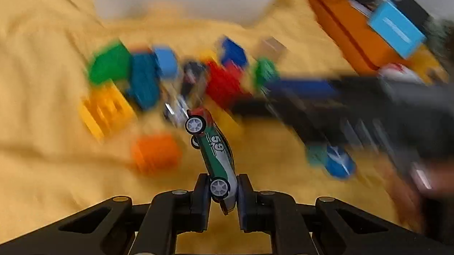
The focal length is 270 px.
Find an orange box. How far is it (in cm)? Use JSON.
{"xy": [157, 152], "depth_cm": 18.2}
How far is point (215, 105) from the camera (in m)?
0.25
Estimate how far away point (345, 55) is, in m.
0.46
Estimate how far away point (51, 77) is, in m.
0.18
